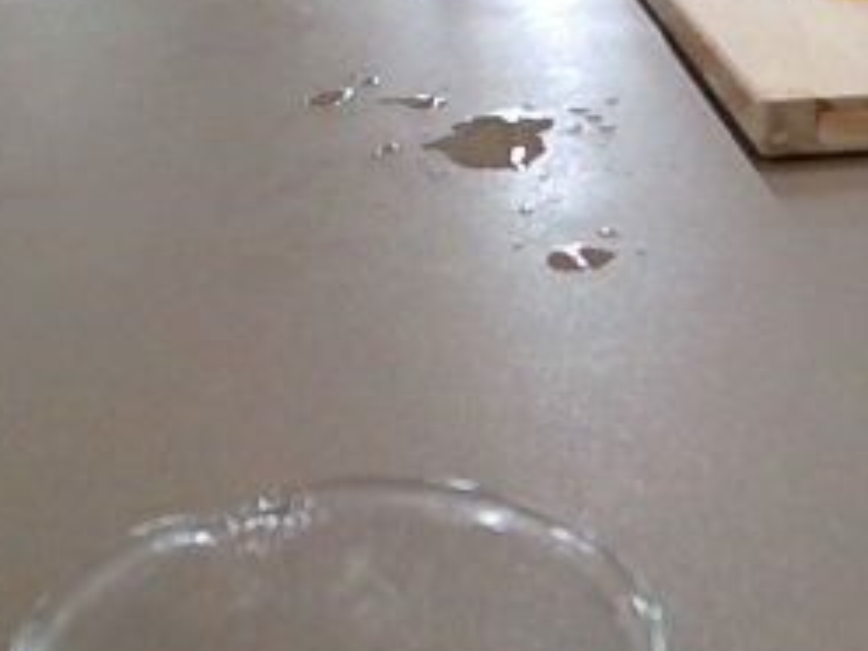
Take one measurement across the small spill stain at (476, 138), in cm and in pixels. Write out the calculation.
True size ≈ 3.1 cm
Edge pixels: (439, 138), (540, 138)
Size in the image = 540 − 439 = 101 px
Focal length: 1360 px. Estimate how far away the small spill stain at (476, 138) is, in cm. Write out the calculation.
Distance from the camera = focal length × true size / size in the image = 1360 × 3.1 / 101 = 41.7 cm
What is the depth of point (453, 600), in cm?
13.5
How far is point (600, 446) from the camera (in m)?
0.240
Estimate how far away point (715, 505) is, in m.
0.221
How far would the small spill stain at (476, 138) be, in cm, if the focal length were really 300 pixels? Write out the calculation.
Distance from the camera = focal length × true size / size in the image = 300 × 3.1 / 101 = 9.2 cm
